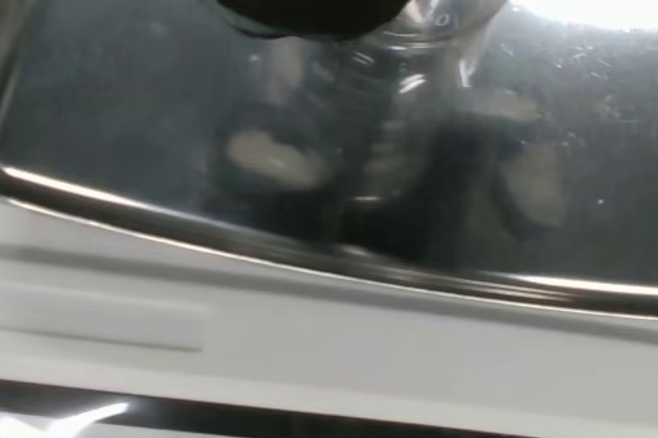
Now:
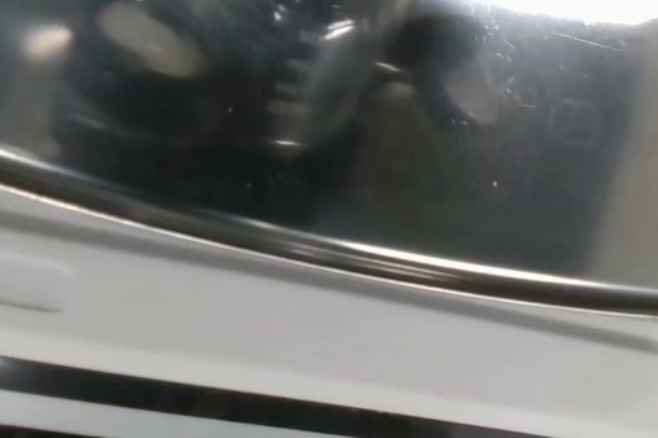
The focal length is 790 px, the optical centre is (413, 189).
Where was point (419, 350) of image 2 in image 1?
[540, 372]
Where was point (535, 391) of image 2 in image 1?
out of view
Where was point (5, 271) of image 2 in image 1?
[151, 316]
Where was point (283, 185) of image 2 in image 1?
[395, 218]
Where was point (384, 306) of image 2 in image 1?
[501, 330]
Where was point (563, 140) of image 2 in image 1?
out of view
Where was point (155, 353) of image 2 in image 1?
[288, 385]
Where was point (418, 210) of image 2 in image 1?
[527, 233]
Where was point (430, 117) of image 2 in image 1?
[531, 141]
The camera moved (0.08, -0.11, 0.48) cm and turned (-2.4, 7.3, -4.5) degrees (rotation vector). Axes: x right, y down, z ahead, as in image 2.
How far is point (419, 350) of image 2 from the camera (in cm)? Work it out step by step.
In image 1: (540, 372)
Lens distortion: small
Corrected for the turn = (540, 372) rotated by (2.4, -7.3, 4.5) degrees = (425, 341)
Shift in y = 341 − 350 = -9 px, too small to triangulate
Estimated depth ≈ 15.9 cm
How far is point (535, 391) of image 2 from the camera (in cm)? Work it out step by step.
In image 1: out of view, so can't triangulate
Estimated depth ≈ 16.6 cm
